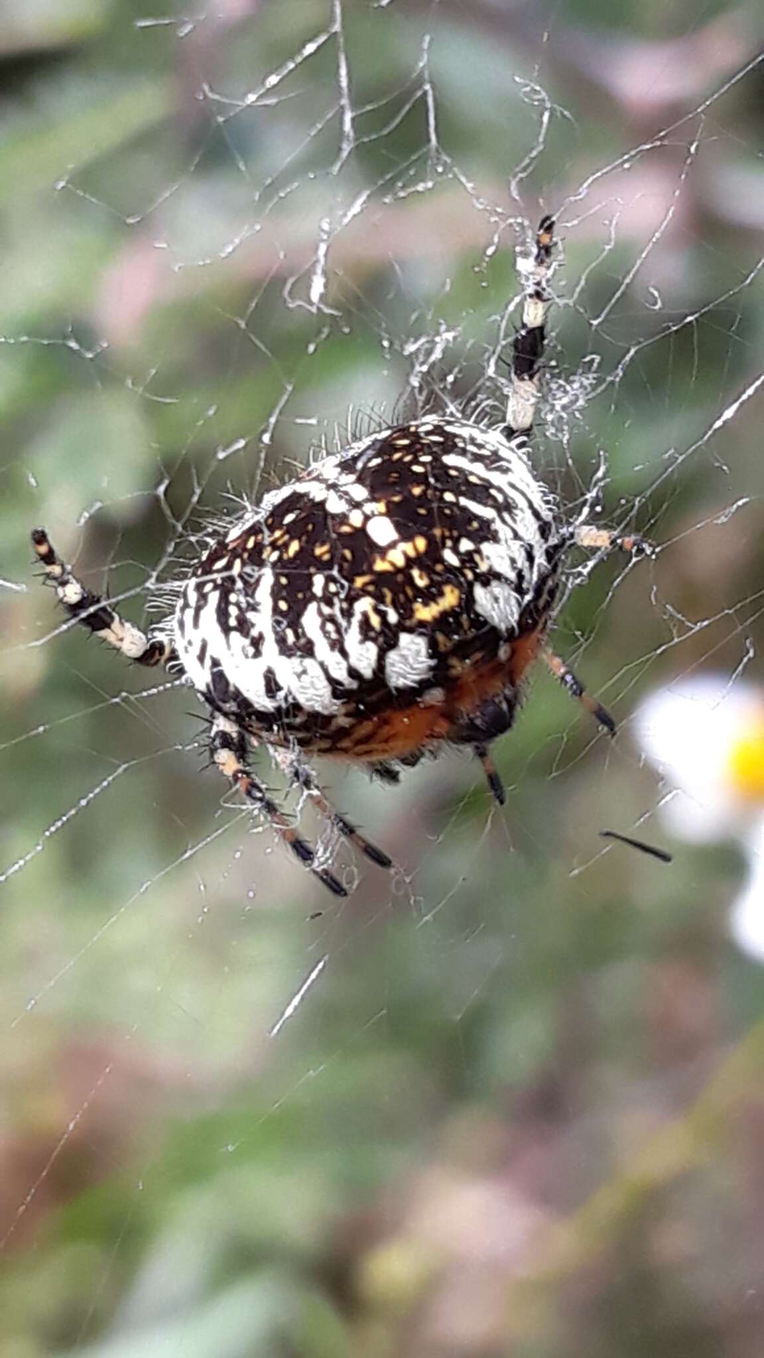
<question>How far away from the viewer does the spider sit? Tell me briefly.</question>
<answer>That's 51 mm.</answer>
<question>distance camera pixel (214, 648)
Tell me briefly.</question>
<answer>Around 56 mm.</answer>
<question>How far is it from the spider located at (374, 602) over to pixel (40, 144)? Tell me briefly.</question>
<answer>Approximately 40 mm.</answer>
<question>What distance is pixel (260, 694) from the camera at? Tell me briefly.</question>
<answer>It's 54 mm away.</answer>
<question>Work out how far pixel (658, 174) is from the camera's viewpoint. Tell me briefly.</question>
<answer>It's about 74 mm away.</answer>
<question>100 mm: is pixel (40, 144) farther than that from the camera? True or false?</question>
<answer>false</answer>
